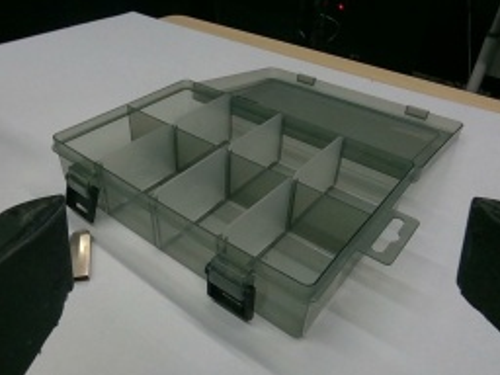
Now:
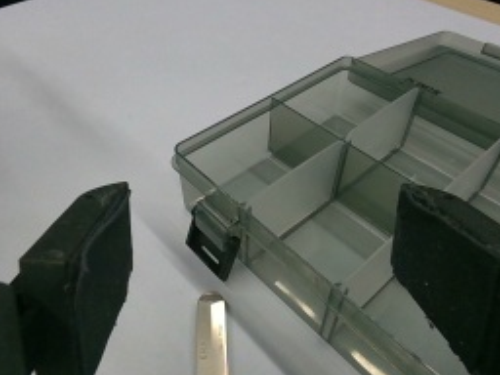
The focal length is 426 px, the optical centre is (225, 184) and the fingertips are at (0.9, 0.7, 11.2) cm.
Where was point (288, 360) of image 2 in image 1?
[133, 262]
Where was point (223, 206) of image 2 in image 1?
[85, 166]
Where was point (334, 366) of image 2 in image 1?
[165, 262]
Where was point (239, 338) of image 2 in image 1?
[101, 255]
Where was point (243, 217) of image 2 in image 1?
[98, 171]
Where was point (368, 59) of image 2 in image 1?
[208, 83]
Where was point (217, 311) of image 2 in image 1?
[84, 239]
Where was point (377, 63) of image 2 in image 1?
[218, 86]
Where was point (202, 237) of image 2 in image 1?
[74, 195]
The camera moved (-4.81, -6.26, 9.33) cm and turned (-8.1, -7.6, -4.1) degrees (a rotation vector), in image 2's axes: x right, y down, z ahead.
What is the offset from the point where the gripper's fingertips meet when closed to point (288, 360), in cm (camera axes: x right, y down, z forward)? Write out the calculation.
Same point in image 1: (133, 262)
Lens distortion: small
Without the rotation = (133, 262) rotated by (8.1, 7.6, 4.1) degrees = (189, 195)
Disparity in y = 195 − 360 = -165 px
Pixels from centre = 195 − 184 = 11 px
Depth = (focal length × move down − pixels from centre × move ahead) / disparity = (426 × (-6.26) − 11 × 9.33) / (-165) = (-2666.76 − 102.63) / (-165) = -2769.39 / (-165) = 16.8 cm
Right of the camera = (x − centre x) × depth / focal length = (288 − 225) × 16.8 / 426 = 2.5 cm
Down from the camera = (y − centre y) × depth / focal length = (360 − 184) × 16.8 / 426 = 6.9 cm
Offset = (right, down, depth) − fingertips = (2.5, 6.9, 16.8) − (0.9, 0.7, 11.2) = (1.6, 6.2, 5.6) cm
Between the fingers? no
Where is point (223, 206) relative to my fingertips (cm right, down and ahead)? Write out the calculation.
Same point in image 1: (85, 166)
Lens distortion: small
Without the rotation = (85, 166) rotated by (8.1, 7.6, 4.1) degrees = (147, 99)
Disparity in y = 99 − 206 = -107 px
Pixels from centre = 99 − 184 = -85 px
Depth = (focal length × move down − pixels from centre × move ahead) / disparity = (426 × (-6.26) − (-85) × 9.33) / (-107) = (-2666.76 − (-793.05)) / (-107) = -1873.71 / (-107) = 17.5 cm
Right of the camera = (x − centre x) × depth / focal length = (223 − 225) × 17.5 / 426 = -0.1 cm
Down from the camera = (y − centre y) × depth / focal length = (206 − 184) × 17.5 / 426 = 0.9 cm
Offset = (right, down, depth) − fingertips = (-0.1, 0.9, 17.5) − (0.9, 0.7, 11.2) = (-1.0, 0.2, 6.3) cm
Between the fingers? no
